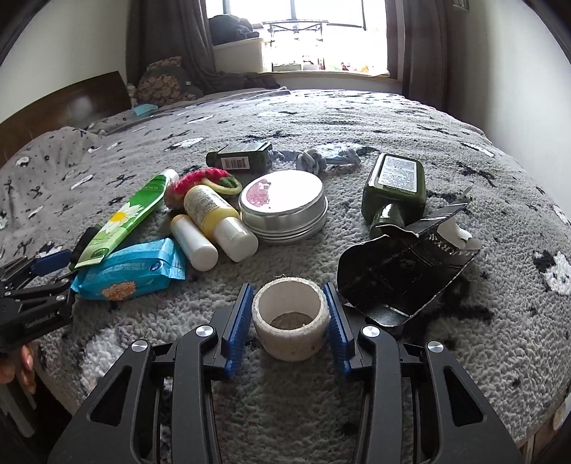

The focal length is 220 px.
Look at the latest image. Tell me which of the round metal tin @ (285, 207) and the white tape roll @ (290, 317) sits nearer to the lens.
The white tape roll
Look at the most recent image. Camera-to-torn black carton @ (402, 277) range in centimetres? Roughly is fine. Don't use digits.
Eleven centimetres
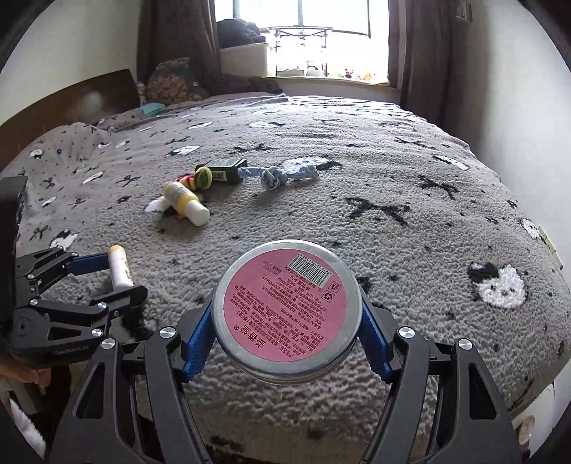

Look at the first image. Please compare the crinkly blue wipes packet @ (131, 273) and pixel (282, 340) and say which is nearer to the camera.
Pixel (282, 340)
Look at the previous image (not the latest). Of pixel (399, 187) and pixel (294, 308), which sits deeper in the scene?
Pixel (399, 187)
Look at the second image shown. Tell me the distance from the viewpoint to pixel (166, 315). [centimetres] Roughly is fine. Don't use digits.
Fifteen centimetres
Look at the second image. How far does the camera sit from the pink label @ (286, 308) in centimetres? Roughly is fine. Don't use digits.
Nine centimetres
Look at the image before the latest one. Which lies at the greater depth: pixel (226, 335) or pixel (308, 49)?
Pixel (308, 49)
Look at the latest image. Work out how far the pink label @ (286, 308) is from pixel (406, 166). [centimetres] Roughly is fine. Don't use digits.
Thirty-seven centimetres
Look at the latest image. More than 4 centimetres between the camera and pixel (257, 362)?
Yes
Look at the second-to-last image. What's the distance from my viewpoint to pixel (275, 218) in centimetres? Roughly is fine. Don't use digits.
Fifteen centimetres
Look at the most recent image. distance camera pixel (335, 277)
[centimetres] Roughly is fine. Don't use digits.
Nine centimetres
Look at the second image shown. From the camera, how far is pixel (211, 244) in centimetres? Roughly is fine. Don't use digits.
Twenty-one centimetres
